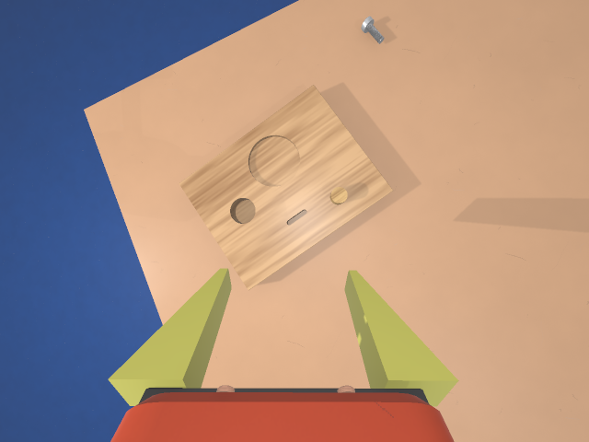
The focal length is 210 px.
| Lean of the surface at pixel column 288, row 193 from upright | 90° |
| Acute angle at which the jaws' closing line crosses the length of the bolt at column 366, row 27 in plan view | 52° |
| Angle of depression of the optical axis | 85° |
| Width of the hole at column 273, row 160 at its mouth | 4.8 cm |
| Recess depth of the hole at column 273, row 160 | 0.3 cm |
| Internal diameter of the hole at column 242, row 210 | 2.4 cm |
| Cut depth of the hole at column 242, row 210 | 1.4 cm |
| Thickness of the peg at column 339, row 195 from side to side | 1.4 cm |
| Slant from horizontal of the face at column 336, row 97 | 0° |
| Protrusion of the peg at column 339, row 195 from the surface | 1.0 cm |
